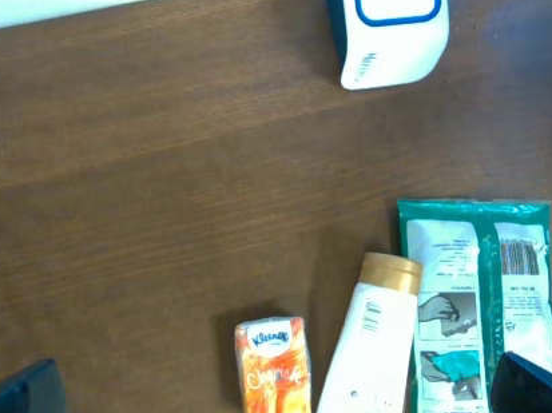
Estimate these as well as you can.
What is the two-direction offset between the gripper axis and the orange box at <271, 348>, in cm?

You'd move 0.7 centimeters left and 15.9 centimeters down.

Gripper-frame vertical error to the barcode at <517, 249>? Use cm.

Shift 11.0 centimeters down.

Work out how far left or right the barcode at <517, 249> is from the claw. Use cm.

Close to 20.8 centimeters right.

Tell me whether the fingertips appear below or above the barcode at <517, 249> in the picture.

In the picture, the fingertips are below the barcode at <517, 249>.

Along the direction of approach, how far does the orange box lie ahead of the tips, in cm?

19.1 centimeters ahead.

